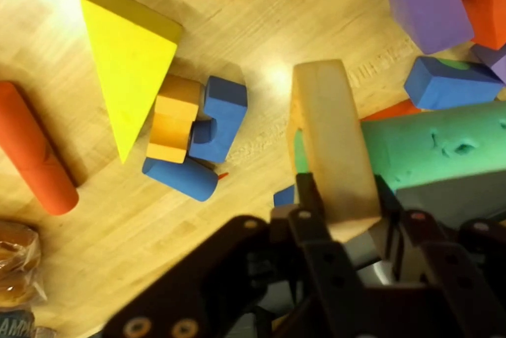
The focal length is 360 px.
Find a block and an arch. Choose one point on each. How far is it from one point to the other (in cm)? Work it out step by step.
Block: pixel (333, 115), depth ≈ 16.9 cm
Arch: pixel (224, 118), depth ≈ 33.3 cm
Offset in the image plane ≈ 7.7 cm
Depth offset = 33.3 - 16.9 = 16.4 cm
Distance = √(offset in the image plane² + depth offset²) = √(7.7² + 16.4²) = 18.1 cm
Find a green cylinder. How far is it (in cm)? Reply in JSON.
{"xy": [482, 135], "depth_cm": 17.5}
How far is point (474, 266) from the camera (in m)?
0.09
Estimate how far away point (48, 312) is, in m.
0.61
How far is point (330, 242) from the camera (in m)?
0.10
